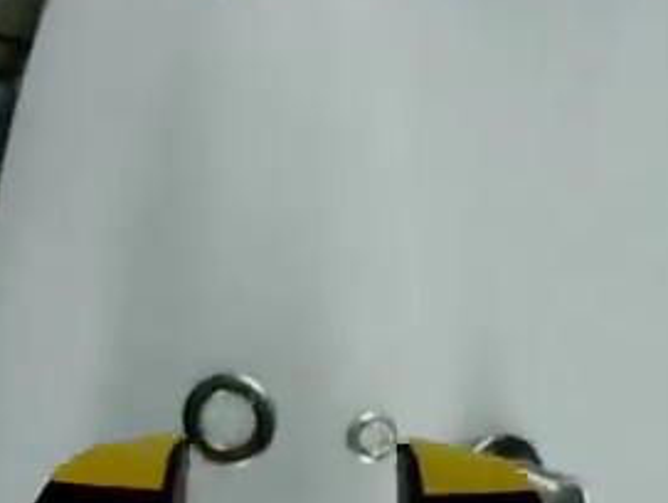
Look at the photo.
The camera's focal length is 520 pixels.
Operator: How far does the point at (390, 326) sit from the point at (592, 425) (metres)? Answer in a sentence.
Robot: The distance is about 0.104 metres.
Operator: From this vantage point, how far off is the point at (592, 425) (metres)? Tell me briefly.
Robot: 0.203 metres.
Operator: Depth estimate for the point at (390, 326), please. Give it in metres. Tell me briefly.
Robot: Around 0.207 metres.
